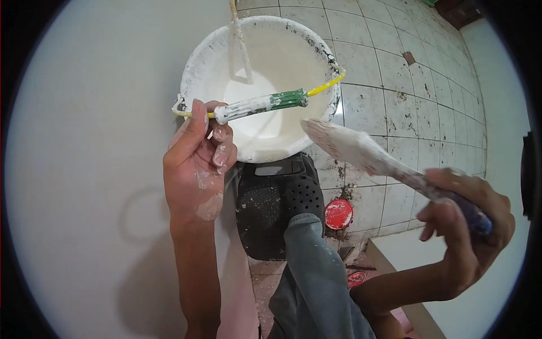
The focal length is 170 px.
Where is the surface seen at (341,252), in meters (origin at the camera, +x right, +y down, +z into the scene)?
(0.491, 0.525, 1.048)

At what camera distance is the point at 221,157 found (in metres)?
0.160

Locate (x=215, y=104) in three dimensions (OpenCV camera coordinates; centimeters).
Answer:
(-5.0, -6.4, 14.0)

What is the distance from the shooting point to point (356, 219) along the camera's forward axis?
0.997 m

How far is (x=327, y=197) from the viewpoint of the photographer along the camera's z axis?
3.171 feet

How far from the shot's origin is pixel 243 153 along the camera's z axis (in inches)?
11.08

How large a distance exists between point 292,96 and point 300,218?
352 mm

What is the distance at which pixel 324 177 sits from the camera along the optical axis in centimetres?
93.6

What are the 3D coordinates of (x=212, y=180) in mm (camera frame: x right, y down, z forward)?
(-63, 5, 178)

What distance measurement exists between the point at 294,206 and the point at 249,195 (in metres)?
0.137

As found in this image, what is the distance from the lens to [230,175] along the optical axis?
0.849 meters

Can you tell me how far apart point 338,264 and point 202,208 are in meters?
0.255

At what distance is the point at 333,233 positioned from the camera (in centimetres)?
98.7

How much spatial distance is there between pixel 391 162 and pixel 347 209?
3.146 ft

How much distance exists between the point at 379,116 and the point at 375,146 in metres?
1.026

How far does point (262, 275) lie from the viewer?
1112 mm

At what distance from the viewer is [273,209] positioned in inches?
20.15

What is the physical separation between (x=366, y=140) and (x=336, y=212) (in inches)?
37.20
